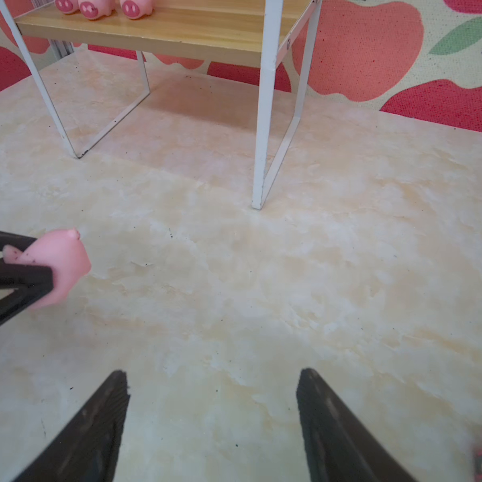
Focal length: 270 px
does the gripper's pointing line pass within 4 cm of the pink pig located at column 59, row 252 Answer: no
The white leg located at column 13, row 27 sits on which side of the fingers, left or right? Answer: left
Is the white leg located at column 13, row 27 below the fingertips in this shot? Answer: no
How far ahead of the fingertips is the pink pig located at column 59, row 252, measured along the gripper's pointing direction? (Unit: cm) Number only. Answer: 6.8
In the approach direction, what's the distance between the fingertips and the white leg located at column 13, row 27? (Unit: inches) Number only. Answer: 11.3
